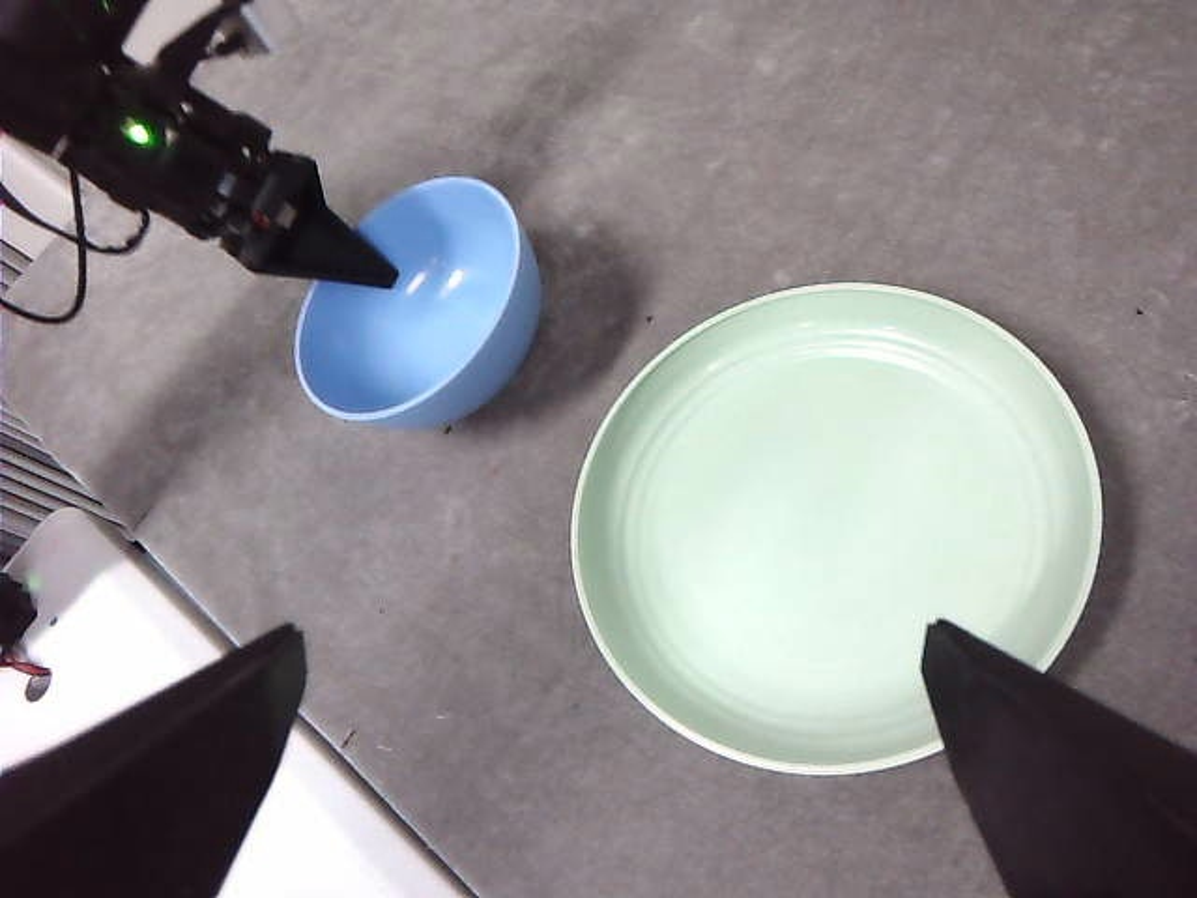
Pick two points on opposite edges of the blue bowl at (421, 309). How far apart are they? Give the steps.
True span: about 13.0 cm
Opposite edges: (347, 419), (507, 203)
Span in pixels = sqrt((507 - 347)^2 + (419 - 203)^2) = 269 px
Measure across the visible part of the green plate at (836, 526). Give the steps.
True span: about 19.5 cm
Opposite edges: (623, 685), (1044, 365)
Span in pixels = sqrt((1044 - 623)^2 + (685 - 365)^2) = 529 px
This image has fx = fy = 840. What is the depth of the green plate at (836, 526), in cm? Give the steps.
Distance = focal length * true span / span in pixels = 840 * 19.5 / 529 = 31.0 cm
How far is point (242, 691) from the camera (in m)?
0.104
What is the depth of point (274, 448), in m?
0.485
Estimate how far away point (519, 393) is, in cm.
43.4
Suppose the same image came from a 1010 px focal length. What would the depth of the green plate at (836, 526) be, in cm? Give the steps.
Distance = focal length * true span / span in pixels = 1010 * 19.5 / 529 = 37.2 cm
